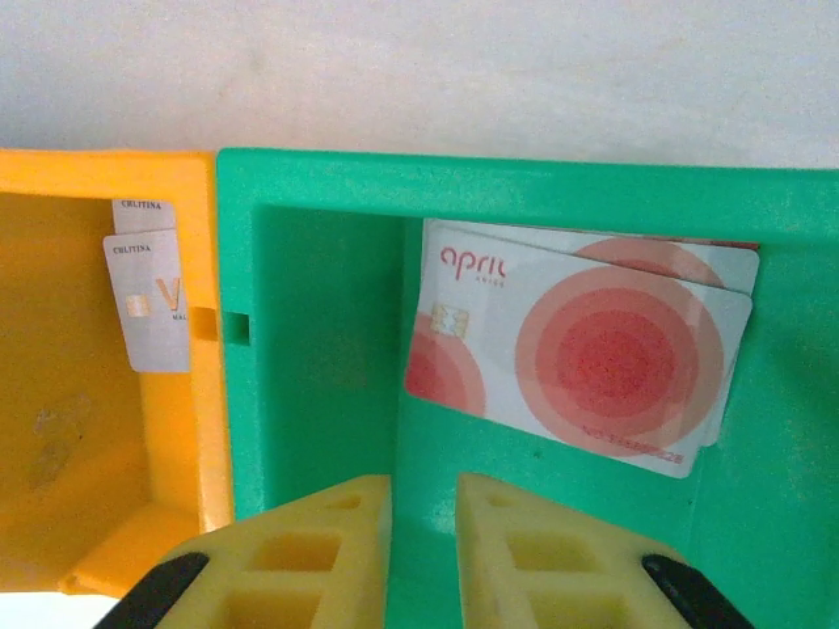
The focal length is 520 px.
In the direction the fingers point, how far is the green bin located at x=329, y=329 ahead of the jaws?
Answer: 44 mm
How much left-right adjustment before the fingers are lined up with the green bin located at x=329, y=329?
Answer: 23 mm to the left
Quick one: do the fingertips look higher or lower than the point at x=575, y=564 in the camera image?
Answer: higher
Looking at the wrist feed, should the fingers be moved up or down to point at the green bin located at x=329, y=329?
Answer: up
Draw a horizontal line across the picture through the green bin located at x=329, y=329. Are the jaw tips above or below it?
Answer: below
